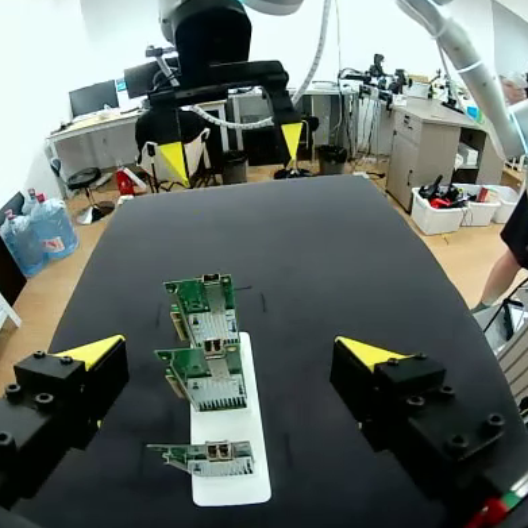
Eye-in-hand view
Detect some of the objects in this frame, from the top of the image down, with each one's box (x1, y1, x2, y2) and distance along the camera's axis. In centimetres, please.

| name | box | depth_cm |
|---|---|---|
| black computer monitor | [69, 80, 119, 117] | 264.9 |
| white desk | [46, 101, 226, 176] | 291.9 |
| black trash can | [317, 144, 347, 176] | 224.6 |
| black trash can | [223, 150, 247, 185] | 227.0 |
| black stool | [50, 158, 115, 226] | 208.2 |
| white storage bin | [411, 188, 467, 235] | 152.1 |
| green circuit board | [165, 274, 239, 347] | 28.3 |
| green circuit board | [155, 339, 247, 411] | 22.0 |

